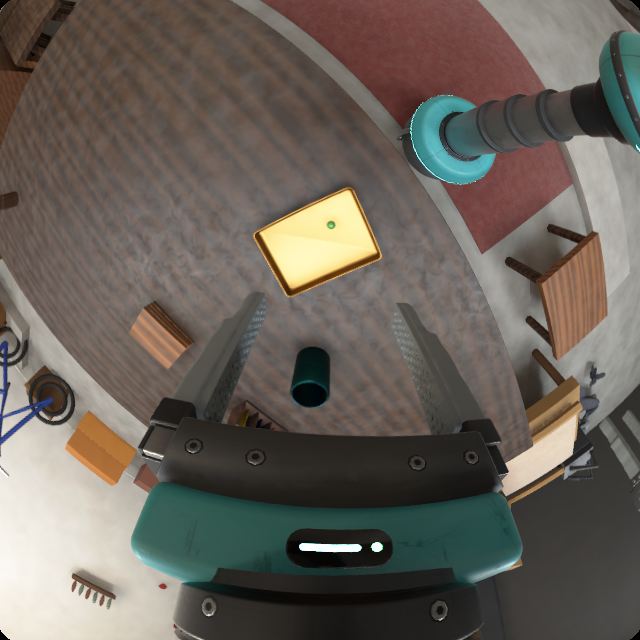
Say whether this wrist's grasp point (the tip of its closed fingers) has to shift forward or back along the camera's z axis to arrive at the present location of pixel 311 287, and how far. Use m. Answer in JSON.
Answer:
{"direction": "forward", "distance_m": 0.395}

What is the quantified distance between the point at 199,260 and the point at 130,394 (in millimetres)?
665

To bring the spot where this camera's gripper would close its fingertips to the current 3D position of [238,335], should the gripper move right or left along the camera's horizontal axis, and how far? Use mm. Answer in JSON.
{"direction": "left", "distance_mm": 43}

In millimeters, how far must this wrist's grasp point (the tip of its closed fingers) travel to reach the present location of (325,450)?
117

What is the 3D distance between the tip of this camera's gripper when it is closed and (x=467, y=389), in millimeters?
98

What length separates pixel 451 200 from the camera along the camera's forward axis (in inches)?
46.21

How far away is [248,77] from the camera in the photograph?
37.7 cm

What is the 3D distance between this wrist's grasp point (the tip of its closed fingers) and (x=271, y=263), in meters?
0.41

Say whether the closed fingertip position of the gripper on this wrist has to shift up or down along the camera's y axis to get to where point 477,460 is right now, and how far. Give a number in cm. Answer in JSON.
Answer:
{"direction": "down", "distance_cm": 4.2}

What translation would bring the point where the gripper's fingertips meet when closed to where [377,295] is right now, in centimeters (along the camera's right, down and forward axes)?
(12.5, -4.9, 43.4)

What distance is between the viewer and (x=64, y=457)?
1962 millimetres

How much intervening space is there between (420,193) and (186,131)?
20.53 inches

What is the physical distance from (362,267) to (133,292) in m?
0.61

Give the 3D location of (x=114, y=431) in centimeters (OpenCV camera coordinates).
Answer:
(-247.8, 134.5, 237.8)

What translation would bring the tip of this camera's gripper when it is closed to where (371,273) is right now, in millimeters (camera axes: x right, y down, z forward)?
(107, -95, 410)

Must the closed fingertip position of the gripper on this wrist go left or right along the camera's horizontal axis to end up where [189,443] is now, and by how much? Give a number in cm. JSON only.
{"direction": "left", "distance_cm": 3.7}

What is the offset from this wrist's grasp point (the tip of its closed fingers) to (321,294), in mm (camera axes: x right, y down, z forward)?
(-3, -51, 439)

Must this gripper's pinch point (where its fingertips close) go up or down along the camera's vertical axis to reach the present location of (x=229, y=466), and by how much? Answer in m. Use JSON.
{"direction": "down", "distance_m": 0.039}

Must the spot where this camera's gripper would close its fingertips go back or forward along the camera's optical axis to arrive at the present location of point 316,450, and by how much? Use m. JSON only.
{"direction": "back", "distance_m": 0.111}

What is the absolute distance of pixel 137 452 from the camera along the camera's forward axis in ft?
8.34
